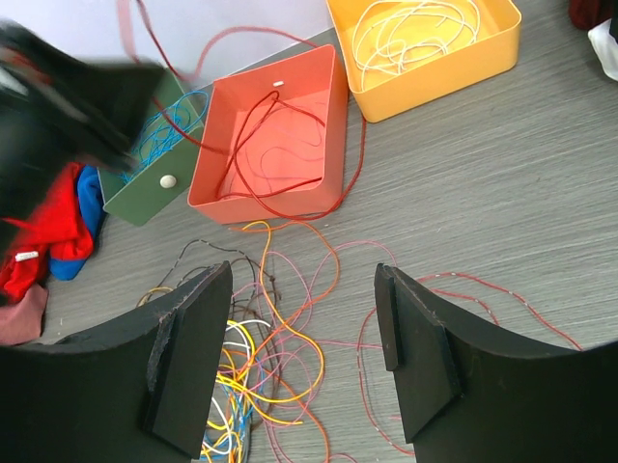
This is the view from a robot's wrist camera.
> Tell me which of pixel (467, 384) and pixel (216, 128) sits nearer to the lens.
Pixel (467, 384) is nearer.
> Which is nearer to the camera, would you say: pixel (294, 337) or pixel (353, 135)?
The closer one is pixel (294, 337).
> Based on this photo, what's the distance between pixel (467, 384) and pixel (574, 262)? Measure in cm.
Approximately 31.8 cm.
> Is pixel (385, 181) more remote from the camera than pixel (356, 48)? Reply YES or NO.
NO.
> Give the depth of pixel (574, 262) relative to the camera. Measure in cm.
Approximately 32.0 cm.
